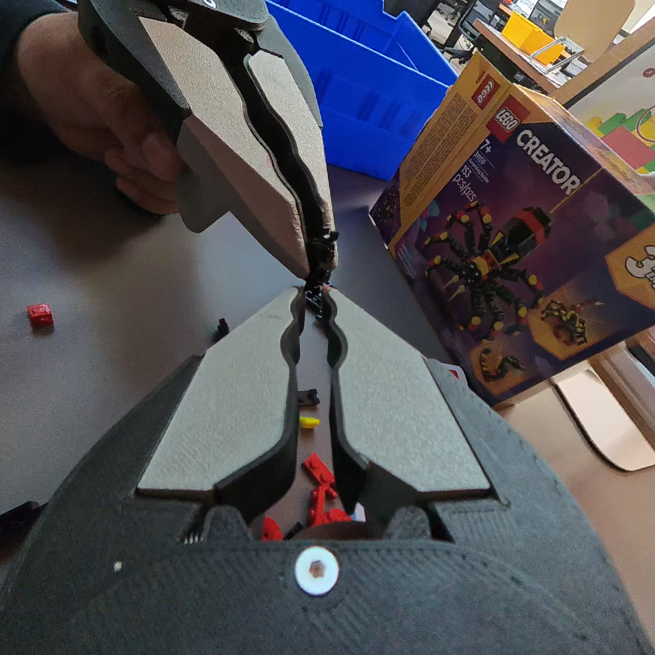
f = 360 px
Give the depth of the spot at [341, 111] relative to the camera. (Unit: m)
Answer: 0.310 m
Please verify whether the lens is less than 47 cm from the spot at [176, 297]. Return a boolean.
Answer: true
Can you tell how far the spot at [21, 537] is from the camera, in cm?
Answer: 12.0 cm
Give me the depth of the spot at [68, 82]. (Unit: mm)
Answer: 157 mm
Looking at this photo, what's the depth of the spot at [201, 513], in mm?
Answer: 61 mm
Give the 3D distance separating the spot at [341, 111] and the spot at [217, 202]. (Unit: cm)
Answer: 22.5 cm
